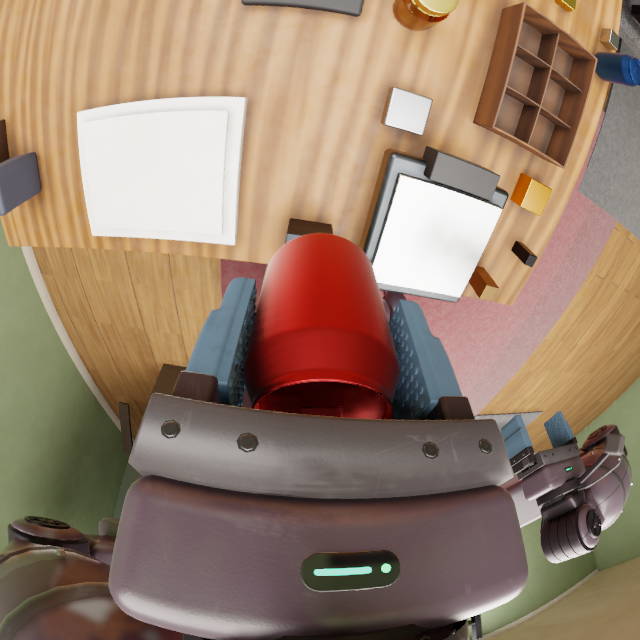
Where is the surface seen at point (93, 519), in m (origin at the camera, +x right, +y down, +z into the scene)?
(-2.247, 1.979, 1.805)

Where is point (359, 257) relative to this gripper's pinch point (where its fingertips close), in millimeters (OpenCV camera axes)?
(17, -30, 2)

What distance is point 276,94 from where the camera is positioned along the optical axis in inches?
12.60

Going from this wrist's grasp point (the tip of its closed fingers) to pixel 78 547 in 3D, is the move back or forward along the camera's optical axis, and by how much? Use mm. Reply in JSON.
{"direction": "forward", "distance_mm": 25}

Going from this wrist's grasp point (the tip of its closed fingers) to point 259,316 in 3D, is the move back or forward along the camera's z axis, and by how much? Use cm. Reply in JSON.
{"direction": "back", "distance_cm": 2.0}

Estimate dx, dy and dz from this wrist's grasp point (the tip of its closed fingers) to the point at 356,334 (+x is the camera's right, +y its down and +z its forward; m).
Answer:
(0.010, 0.004, -0.041)

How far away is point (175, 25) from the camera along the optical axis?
0.226 metres

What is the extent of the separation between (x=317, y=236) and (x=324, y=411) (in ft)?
0.268

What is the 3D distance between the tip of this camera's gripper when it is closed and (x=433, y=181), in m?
0.322

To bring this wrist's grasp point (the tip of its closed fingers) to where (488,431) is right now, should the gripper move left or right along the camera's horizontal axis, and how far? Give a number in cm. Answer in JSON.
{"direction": "right", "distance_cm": 4.6}

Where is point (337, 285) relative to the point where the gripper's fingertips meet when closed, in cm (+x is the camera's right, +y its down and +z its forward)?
(0.5, -1.4, -2.4)

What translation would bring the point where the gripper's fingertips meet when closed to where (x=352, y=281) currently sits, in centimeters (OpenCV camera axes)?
(1.2, -1.6, -1.9)

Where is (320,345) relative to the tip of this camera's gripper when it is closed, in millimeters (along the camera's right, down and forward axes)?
(-1, 7, -44)

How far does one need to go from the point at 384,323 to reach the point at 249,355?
5.0cm

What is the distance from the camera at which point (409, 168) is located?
0.335 m

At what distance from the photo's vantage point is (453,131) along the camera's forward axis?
34.8 centimetres

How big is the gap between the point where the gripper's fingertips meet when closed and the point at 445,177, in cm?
30.3

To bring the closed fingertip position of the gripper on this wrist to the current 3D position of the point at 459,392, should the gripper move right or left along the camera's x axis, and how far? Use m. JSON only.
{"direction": "right", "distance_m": 0.045}

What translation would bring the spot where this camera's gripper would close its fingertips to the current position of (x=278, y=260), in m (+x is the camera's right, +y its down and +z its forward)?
(-0.020, -0.029, 0.002)

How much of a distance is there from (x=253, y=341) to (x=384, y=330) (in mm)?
47
